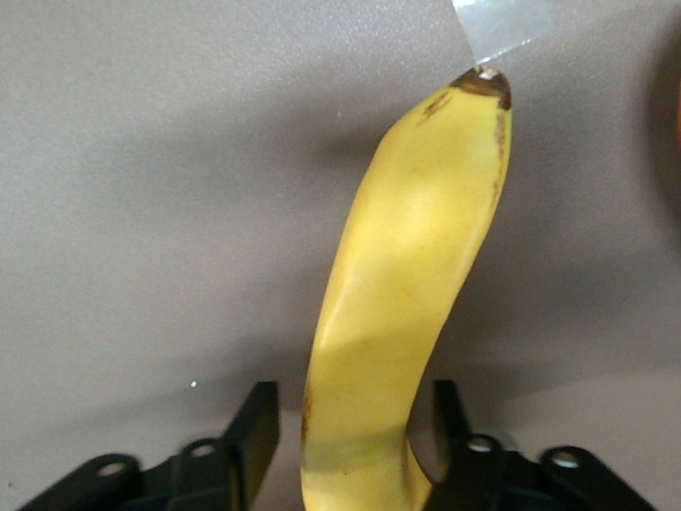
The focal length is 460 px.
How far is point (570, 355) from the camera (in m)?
0.160
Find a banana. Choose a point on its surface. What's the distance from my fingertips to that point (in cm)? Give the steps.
Where the fingertips would meet: at (356, 404), depth ≈ 16.4 cm
Banana: at (422, 211), depth ≈ 11.3 cm
Forward = object depth - fingertip depth = 11.3 - 16.4 = -5.1 cm
Right of the fingertips ≈ 1.9 cm
Down from the fingertips ≈ -6.7 cm
Straight-line distance = √(forward² + right² + down²) = √((-5.1)² + 1.9² + (-6.7)²) = 8.6 cm
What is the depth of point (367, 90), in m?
0.135
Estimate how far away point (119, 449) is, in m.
0.177
